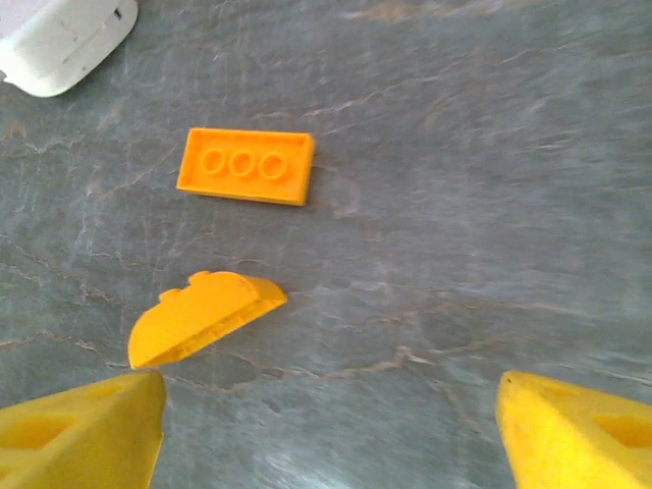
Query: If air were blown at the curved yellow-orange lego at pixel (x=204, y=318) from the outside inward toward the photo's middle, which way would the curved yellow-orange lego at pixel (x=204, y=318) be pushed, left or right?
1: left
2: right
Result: 2
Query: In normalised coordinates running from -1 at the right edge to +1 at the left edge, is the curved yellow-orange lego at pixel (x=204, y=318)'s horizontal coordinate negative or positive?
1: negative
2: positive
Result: 2
